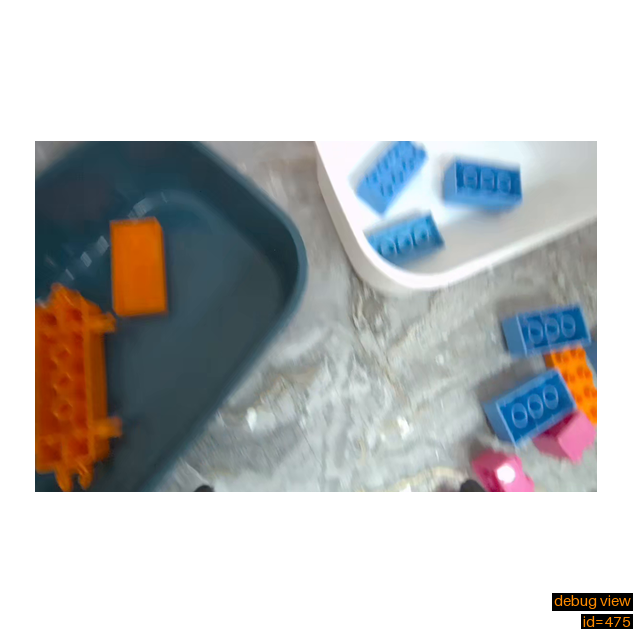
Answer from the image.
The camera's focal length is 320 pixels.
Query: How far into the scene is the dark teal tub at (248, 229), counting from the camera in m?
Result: Approx. 0.251 m.
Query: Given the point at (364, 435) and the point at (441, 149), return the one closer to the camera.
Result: The point at (364, 435).
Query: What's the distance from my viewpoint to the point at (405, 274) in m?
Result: Approx. 0.205 m.
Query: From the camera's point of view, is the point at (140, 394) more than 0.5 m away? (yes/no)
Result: No.
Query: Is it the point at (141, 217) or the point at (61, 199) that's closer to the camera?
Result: The point at (61, 199).
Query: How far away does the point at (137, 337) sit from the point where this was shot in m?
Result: Approx. 0.244 m.
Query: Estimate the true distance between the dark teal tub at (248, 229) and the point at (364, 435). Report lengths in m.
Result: Approx. 0.173 m.
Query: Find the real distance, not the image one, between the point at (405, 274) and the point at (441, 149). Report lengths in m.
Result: Approx. 0.168 m.
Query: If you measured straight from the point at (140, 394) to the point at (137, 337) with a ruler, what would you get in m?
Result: Approx. 0.039 m.
